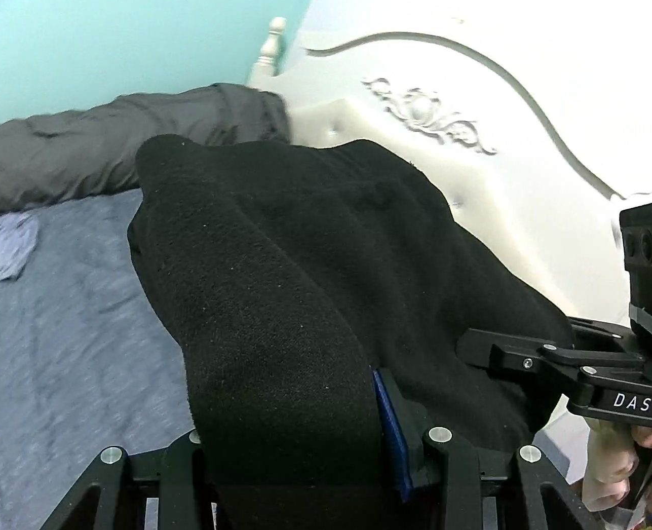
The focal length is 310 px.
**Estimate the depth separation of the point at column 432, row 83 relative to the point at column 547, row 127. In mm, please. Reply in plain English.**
Along the depth axis, the point at column 432, row 83 lies beyond the point at column 547, row 127 by 143 millimeters.

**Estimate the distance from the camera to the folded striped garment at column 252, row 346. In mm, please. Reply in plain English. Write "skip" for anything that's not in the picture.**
skip

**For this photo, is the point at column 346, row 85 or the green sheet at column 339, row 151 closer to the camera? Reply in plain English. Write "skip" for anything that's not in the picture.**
skip

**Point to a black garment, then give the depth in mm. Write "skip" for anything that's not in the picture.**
column 317, row 261, 150 millimeters

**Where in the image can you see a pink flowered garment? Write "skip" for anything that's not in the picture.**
skip

